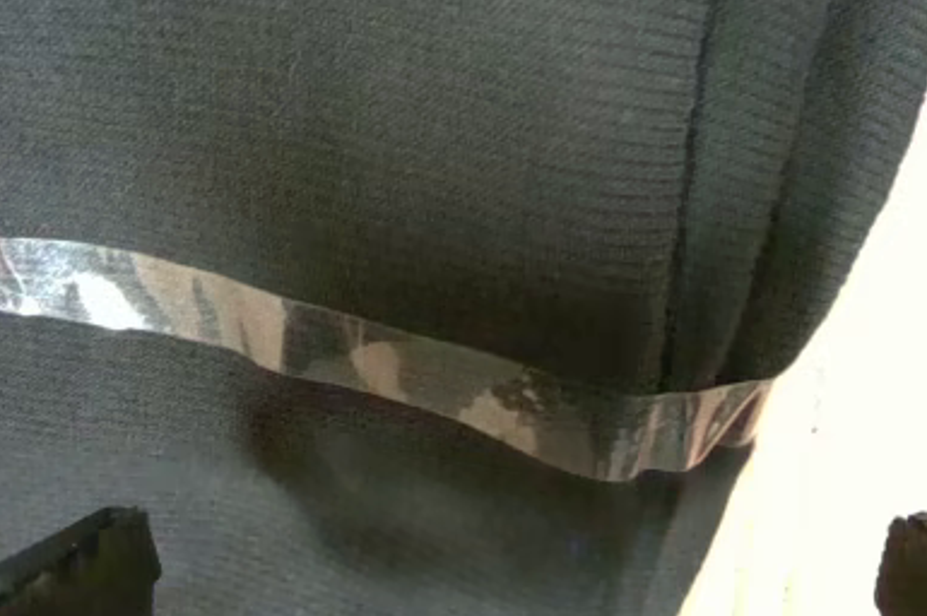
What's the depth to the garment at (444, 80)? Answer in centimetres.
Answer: 8.9 centimetres
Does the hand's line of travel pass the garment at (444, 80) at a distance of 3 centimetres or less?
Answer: no
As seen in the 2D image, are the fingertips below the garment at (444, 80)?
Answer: yes
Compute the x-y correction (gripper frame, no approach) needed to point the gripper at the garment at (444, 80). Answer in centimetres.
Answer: left: 0.8 centimetres, then up: 5.3 centimetres
